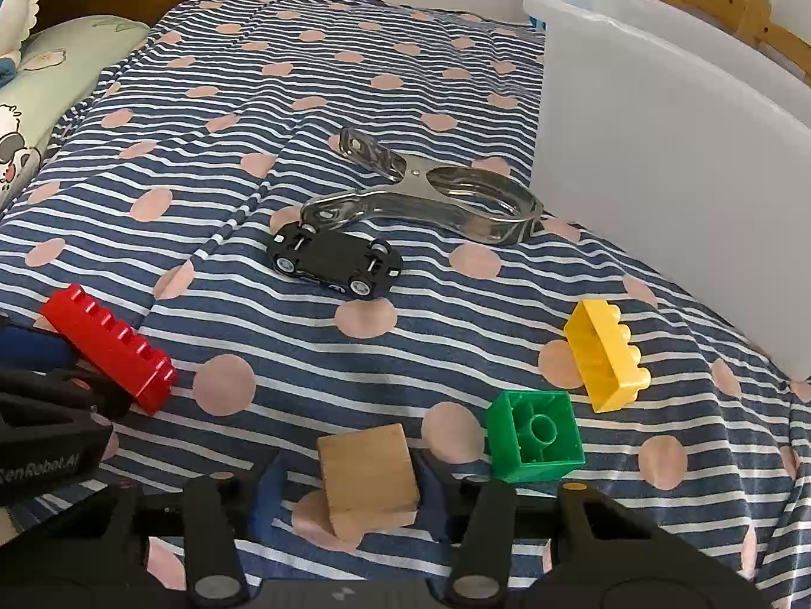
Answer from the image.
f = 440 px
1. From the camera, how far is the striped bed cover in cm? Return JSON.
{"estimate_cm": 29.2}
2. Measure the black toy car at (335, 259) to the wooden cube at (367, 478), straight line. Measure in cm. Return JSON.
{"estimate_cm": 10.7}
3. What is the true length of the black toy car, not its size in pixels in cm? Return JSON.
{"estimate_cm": 6.4}
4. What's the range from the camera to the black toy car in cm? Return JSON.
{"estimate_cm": 19.9}
